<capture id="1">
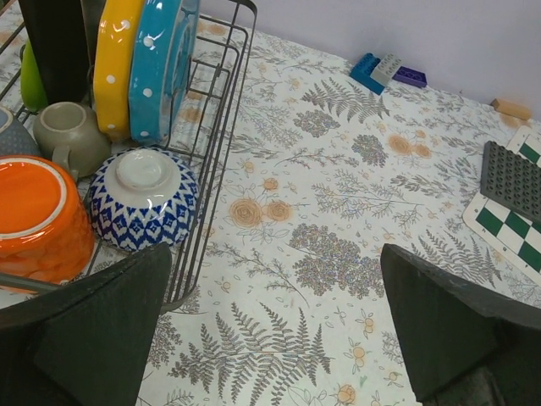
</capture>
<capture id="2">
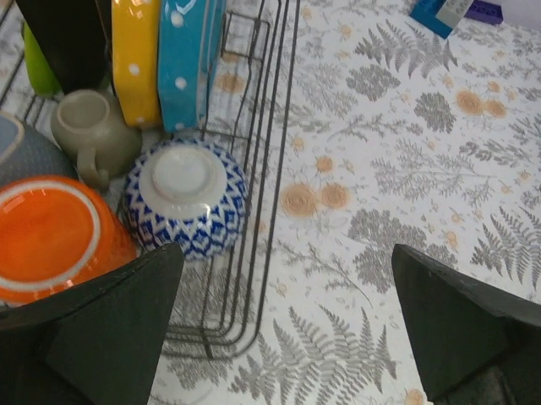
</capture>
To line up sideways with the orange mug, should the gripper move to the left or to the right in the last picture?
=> left
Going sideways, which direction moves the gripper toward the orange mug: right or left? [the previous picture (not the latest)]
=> left
